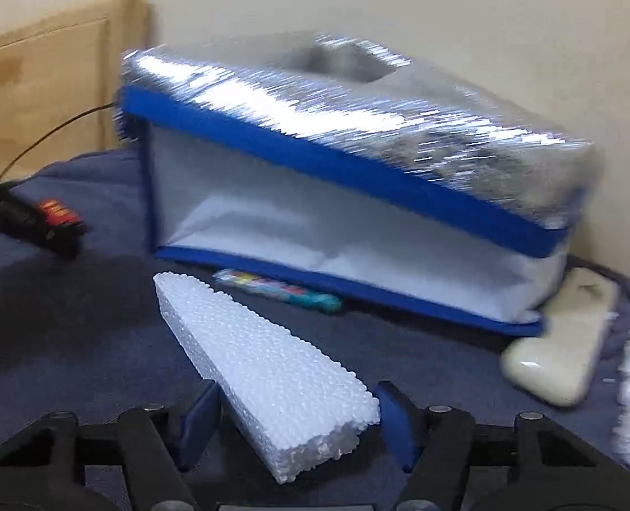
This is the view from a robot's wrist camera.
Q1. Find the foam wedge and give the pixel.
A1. (271, 370)

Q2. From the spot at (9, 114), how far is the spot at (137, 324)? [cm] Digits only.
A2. 74.9

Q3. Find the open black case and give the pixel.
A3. No open black case visible

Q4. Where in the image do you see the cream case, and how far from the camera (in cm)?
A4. (559, 349), 19.7 centimetres

